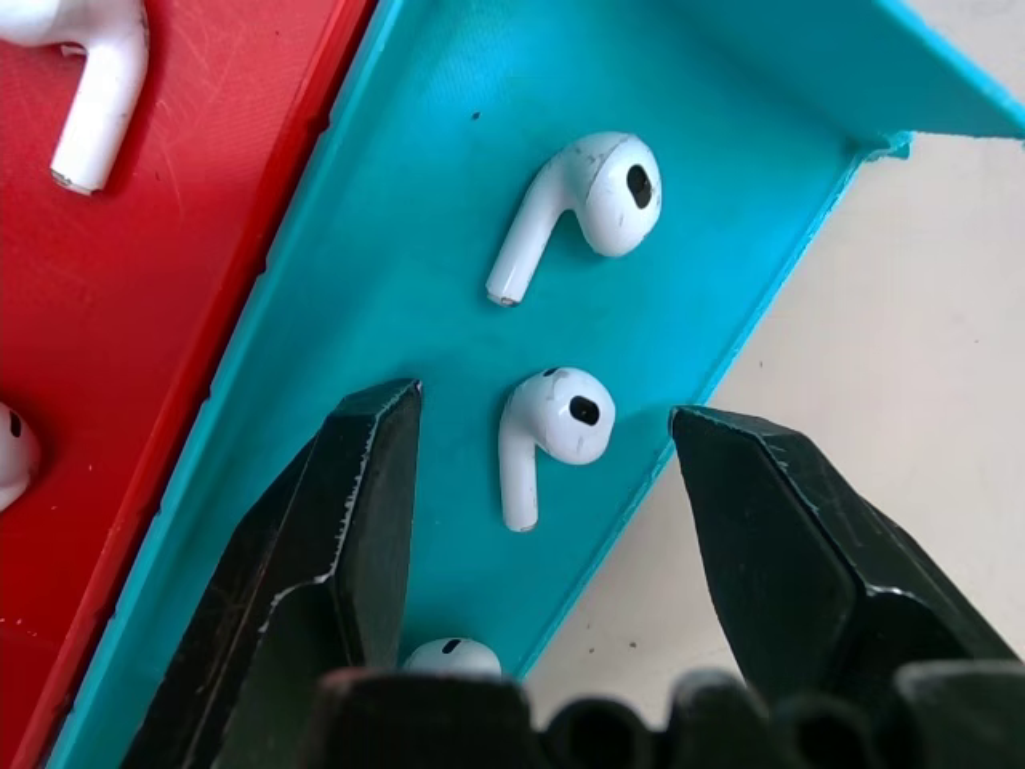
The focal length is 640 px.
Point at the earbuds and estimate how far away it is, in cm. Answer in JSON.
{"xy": [553, 430], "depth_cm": 9.6}
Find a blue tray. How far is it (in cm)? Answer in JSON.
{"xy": [418, 273], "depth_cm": 9.6}
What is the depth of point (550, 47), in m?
0.090
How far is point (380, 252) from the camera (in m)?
0.094
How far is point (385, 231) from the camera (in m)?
0.094
